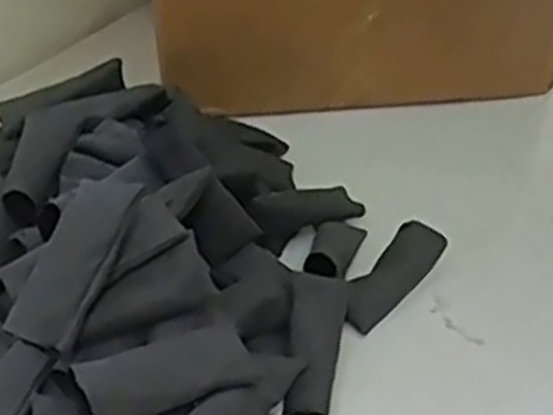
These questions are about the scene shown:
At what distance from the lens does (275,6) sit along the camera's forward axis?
2.497 ft

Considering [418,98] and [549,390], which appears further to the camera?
[418,98]

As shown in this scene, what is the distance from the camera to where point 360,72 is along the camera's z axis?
2.715 ft

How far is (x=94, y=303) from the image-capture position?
0.478 metres

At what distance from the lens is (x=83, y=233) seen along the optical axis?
48.3cm

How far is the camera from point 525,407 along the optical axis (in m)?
0.558

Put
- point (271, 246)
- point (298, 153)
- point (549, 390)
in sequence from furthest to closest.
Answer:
1. point (298, 153)
2. point (271, 246)
3. point (549, 390)

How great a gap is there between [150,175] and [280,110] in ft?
0.854

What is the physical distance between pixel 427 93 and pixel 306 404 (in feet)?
1.415

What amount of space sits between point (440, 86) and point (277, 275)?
1.161 feet

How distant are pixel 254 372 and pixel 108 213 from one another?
4.82 inches

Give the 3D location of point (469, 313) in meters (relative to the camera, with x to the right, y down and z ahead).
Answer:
(0.140, 0.077, 0.619)

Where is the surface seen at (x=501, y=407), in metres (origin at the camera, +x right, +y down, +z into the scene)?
(0.148, 0.132, 0.558)

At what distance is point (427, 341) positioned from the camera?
602 mm

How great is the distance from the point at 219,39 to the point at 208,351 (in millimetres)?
373

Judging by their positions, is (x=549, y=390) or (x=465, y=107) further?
(x=465, y=107)

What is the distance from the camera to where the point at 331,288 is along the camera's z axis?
58.8cm

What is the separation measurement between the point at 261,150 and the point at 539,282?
0.812 feet

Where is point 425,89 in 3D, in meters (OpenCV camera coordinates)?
(0.147, -0.116, 0.860)

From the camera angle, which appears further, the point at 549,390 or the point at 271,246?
the point at 271,246

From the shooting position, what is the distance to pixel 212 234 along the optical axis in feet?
1.970

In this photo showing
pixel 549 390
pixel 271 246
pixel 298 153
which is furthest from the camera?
pixel 298 153

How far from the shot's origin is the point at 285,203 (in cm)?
68.5
